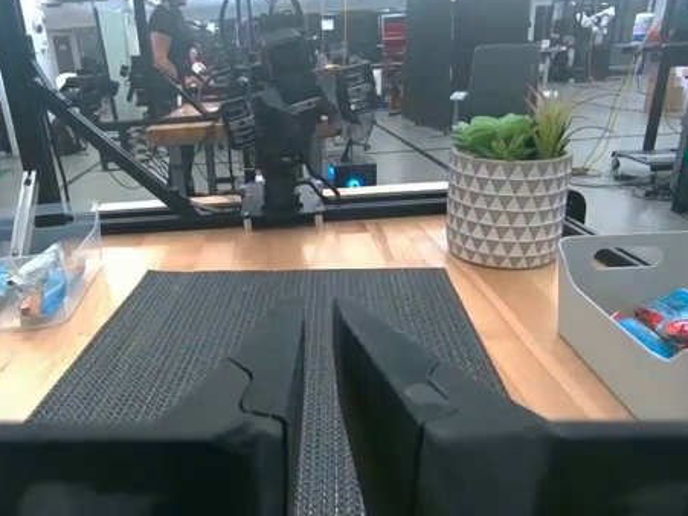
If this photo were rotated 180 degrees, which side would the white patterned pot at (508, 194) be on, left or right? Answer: left
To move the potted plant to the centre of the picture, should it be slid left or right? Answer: left
